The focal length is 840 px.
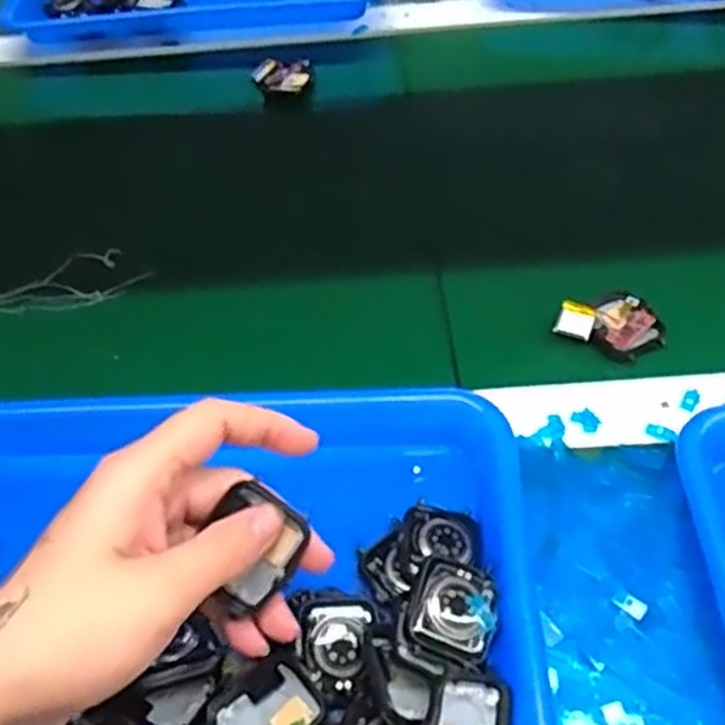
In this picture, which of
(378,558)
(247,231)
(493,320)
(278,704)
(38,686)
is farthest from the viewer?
(247,231)

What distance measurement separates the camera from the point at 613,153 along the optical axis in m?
0.725

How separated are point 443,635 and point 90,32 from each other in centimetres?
59.3

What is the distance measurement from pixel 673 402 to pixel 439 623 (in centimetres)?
18.7

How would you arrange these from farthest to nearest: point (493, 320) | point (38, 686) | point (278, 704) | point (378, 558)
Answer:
1. point (493, 320)
2. point (378, 558)
3. point (278, 704)
4. point (38, 686)

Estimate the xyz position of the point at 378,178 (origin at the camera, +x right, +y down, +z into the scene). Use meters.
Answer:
(0.013, -0.153, 0.698)

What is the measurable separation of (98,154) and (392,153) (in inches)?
9.61

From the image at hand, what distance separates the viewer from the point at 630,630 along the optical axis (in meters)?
0.377

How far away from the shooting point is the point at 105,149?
0.697 meters

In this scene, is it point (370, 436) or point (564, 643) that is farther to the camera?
point (370, 436)

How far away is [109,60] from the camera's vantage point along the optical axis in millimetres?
729

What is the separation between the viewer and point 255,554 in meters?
0.307

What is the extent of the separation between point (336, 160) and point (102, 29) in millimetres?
234

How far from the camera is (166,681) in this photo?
342 millimetres

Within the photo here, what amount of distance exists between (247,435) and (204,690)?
11.7cm

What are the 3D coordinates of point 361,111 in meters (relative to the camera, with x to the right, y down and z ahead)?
(-0.001, -0.201, 0.673)

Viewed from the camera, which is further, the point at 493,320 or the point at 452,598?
the point at 493,320

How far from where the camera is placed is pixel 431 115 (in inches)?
26.70

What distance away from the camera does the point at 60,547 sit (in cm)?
27.8

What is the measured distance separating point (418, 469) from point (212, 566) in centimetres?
15.9

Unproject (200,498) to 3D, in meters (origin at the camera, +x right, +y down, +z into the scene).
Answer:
(-0.061, 0.051, 0.318)

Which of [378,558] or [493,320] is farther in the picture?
[493,320]

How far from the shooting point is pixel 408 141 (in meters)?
0.688
